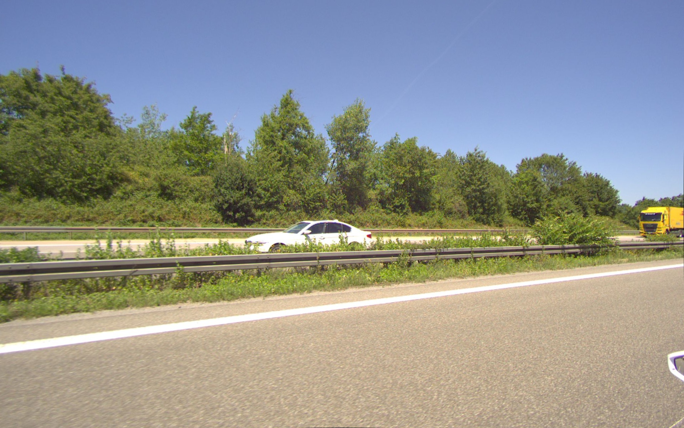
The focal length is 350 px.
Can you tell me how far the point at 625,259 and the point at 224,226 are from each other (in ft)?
74.0

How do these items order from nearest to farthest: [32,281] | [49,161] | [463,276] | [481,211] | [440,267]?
[32,281] → [463,276] → [440,267] → [49,161] → [481,211]

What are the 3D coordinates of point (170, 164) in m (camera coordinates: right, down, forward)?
(-15.54, -4.50, 31.38)

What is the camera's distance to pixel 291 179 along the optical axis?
109 ft

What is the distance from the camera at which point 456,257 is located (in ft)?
34.2

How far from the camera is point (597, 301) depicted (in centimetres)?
656

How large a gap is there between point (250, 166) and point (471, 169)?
31.6 meters

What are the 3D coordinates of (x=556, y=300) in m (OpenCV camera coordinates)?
(4.01, 1.52, 6.62)

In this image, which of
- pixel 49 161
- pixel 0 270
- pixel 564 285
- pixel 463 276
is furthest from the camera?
pixel 49 161

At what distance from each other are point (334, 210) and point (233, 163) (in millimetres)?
10339

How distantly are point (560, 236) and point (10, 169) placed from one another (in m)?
32.6

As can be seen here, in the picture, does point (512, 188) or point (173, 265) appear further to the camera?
point (512, 188)

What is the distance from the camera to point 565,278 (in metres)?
9.07

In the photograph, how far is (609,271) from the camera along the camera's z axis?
33.6 ft

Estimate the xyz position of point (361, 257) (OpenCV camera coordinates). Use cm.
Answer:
(42, 100, 894)

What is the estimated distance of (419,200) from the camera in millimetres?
42488

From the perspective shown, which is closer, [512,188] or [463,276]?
[463,276]

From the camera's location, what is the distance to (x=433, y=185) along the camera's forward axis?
167ft

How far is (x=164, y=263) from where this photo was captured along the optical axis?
677cm

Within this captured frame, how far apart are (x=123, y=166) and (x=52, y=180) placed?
439 cm

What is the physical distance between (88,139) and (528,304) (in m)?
29.4

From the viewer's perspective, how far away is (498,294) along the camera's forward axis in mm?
6867

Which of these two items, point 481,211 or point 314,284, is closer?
point 314,284
